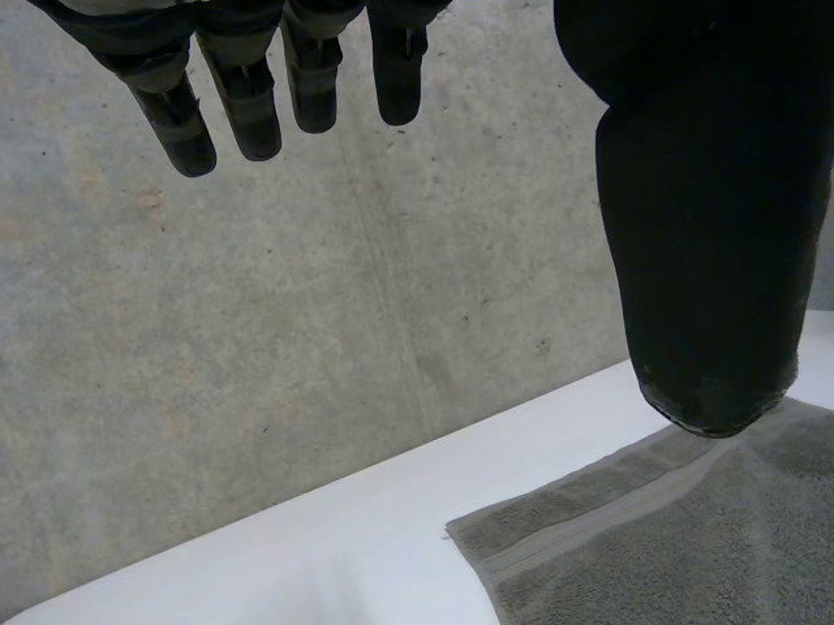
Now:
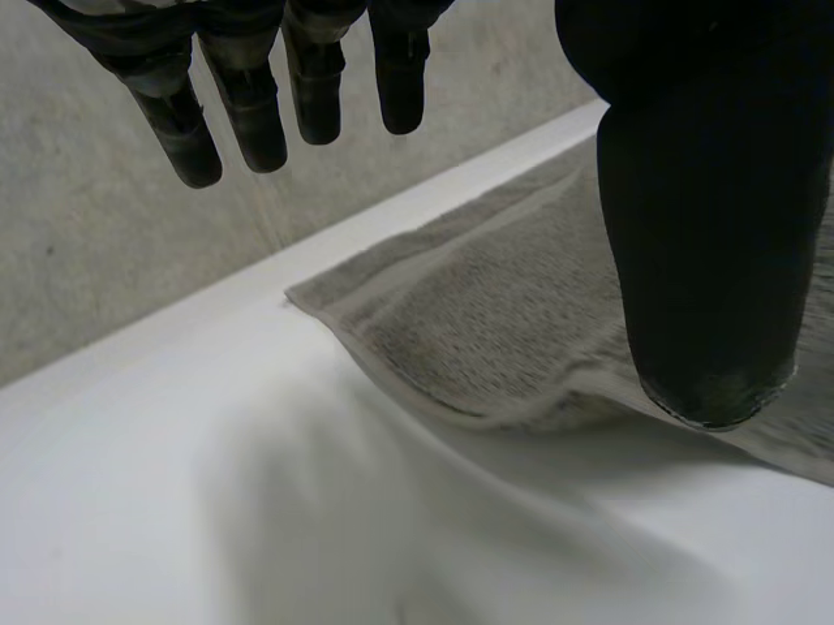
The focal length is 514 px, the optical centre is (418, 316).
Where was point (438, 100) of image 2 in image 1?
[582, 318]
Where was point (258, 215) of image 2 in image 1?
[419, 410]
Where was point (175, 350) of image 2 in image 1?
[355, 556]
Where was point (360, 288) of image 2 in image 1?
[511, 550]
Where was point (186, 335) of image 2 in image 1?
[362, 538]
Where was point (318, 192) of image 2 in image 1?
[470, 393]
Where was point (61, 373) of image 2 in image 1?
[260, 537]
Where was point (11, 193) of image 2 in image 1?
[250, 387]
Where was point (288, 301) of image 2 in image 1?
[449, 536]
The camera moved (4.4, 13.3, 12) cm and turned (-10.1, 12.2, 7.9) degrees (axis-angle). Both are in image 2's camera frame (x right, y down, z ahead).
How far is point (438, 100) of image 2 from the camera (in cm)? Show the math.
In image 1: (582, 318)
Lens distortion: small
With the camera's turn undone = (582, 318) rotated by (10.1, -12.2, -7.9) degrees = (462, 214)
Shift in y = 214 − 100 = 114 px
Pixels from centre = 214 − 316 = -102 px
Depth = (focal length × move down − pixels from centre × move ahead) ÷ shift = (514 × 13.3 − (-102) × 12) ÷ 114 = (6836.2 − (-1224)) ÷ 114 = 8060.2 ÷ 114 = 70.7 cm
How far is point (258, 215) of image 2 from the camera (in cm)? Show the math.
In image 1: (419, 410)
Lens distortion: small
With the camera's turn undone = (419, 410) rotated by (10.1, -12.2, -7.9) degrees = (316, 326)
Shift in y = 326 − 215 = 111 px
Pixels from centre = 326 − 316 = 10 px
Depth = (focal length × move down − pixels from centre × move ahead) ÷ shift = (514 × 13.3 − 10 × 12) ÷ 111 = (6836.2 − 120) ÷ 111 = 6716.2 ÷ 111 = 60.5 cm
